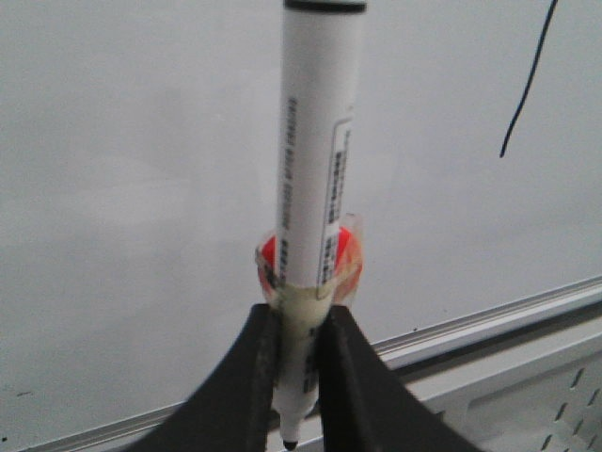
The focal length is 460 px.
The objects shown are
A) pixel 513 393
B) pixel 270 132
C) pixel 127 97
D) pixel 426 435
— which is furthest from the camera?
pixel 513 393

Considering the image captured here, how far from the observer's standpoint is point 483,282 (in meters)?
0.258

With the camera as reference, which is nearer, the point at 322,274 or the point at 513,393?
the point at 322,274

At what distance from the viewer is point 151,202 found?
162mm

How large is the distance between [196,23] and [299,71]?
0.075 meters

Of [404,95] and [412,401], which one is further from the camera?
[404,95]

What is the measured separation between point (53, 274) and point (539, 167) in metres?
0.219

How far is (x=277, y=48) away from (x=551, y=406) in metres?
0.384

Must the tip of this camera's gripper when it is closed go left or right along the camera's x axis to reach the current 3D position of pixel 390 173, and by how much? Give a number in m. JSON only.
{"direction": "right", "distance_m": 0.038}

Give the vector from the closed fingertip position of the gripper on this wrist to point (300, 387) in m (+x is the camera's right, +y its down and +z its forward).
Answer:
(0.000, 0.015, 0.008)

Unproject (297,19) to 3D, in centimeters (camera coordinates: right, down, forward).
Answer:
(-0.1, -3.0, 7.5)

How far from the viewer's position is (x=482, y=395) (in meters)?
0.307

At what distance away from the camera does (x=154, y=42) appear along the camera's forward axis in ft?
0.457

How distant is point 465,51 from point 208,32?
101 mm

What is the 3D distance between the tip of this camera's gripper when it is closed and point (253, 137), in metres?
0.077

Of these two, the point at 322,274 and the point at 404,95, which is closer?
the point at 322,274

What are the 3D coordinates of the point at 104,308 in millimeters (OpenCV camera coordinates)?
(-74, 38, 175)

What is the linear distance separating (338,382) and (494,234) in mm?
183

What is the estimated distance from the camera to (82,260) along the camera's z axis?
0.534 ft

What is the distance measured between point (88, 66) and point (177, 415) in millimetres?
107

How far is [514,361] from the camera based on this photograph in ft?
1.013

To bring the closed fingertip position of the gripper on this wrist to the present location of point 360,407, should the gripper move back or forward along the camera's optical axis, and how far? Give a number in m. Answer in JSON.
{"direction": "back", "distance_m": 0.044}

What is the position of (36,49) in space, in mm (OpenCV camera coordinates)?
(-73, -43, 129)

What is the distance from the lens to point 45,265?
15.9 cm

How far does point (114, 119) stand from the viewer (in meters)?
0.145

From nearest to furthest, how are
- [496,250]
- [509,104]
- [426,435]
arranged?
[426,435] → [509,104] → [496,250]

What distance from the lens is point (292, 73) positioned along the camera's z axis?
3.22 inches
